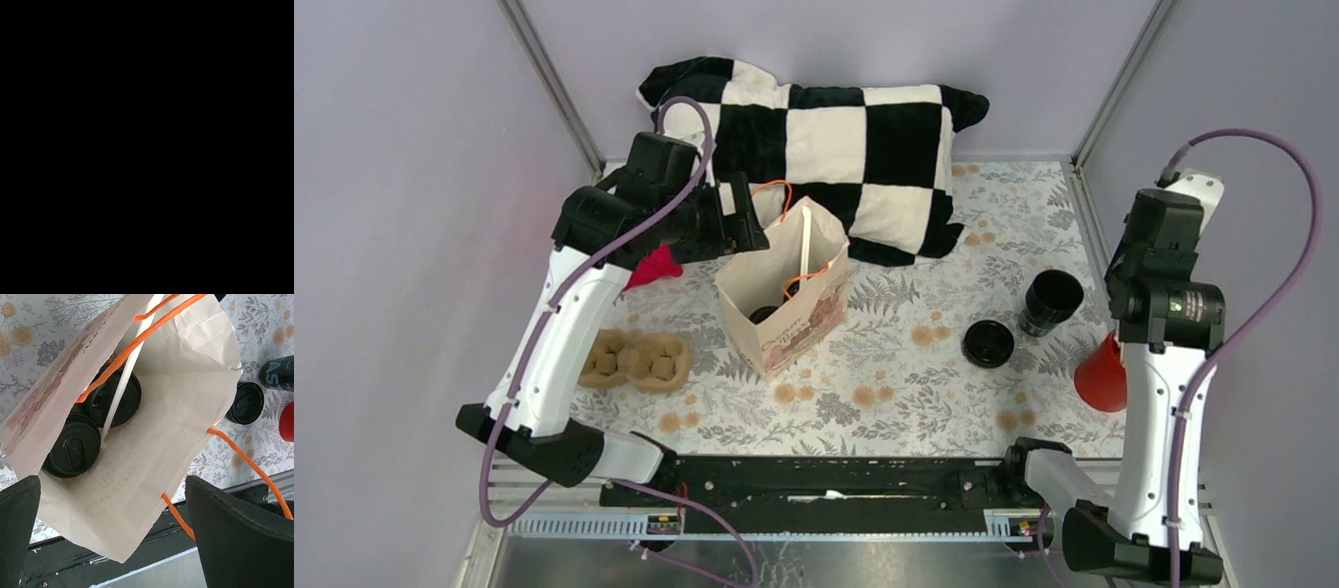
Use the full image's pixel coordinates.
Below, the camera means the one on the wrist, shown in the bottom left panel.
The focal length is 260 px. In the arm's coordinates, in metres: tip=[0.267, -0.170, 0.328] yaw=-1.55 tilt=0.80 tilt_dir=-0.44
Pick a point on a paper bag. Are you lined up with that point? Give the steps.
Paper bag: at (176, 398)
Spot straight below the gripper: (35, 423)
Gap right in the image ≈ 0.136 m
Gap up in the image ≈ 0.042 m
Image right, in the arm's axes = (cos(yaw), sin(yaw)) = (cos(-1.55), sin(-1.55)) = (0.021, -1.000)
Image up, in the arm's axes = (-sin(yaw), cos(yaw)) = (1.000, 0.021)
Move = gap right * image right + gap up * image up = 0.136 * (0.021, -1.000) + 0.042 * (1.000, 0.021) = (0.045, -0.135) m
New position = tip + move = (0.267, -0.170) + (0.045, -0.135) = (0.312, -0.305) m
Distance to move = sqrt(0.045^2 + (-0.135)^2) = 0.142 m
Lined up (within 0.02 m)? 0.142 >= 0.02, so no
